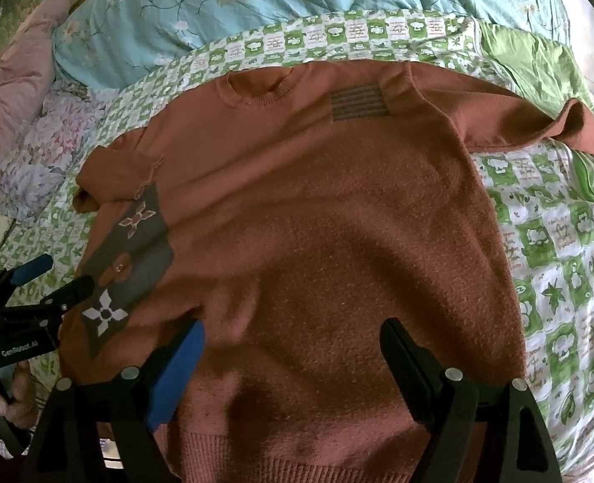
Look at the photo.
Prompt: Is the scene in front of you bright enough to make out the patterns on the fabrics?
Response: Yes, the light is soft and a bit uneven, but the patterns are easy to make out.

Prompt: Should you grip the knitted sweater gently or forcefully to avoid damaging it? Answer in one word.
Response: Gently

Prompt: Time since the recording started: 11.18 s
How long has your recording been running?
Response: 11.18 seconds

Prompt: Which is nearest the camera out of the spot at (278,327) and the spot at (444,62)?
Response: the spot at (278,327)

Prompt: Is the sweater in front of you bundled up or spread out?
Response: It is spread out mostly flat, with some wrinkles.

